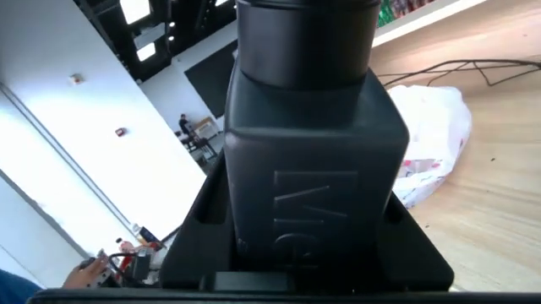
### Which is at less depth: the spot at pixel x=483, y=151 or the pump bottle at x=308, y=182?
The nearer one is the pump bottle at x=308, y=182.

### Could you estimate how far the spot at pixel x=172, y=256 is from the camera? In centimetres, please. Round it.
Its depth is about 7 centimetres.

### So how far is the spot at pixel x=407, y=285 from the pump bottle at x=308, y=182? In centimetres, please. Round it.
Close to 4 centimetres.

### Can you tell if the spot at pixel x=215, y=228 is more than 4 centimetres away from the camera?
Yes

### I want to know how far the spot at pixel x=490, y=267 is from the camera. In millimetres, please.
I'd estimate 273 millimetres.

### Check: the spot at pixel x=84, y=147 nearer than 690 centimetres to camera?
Yes

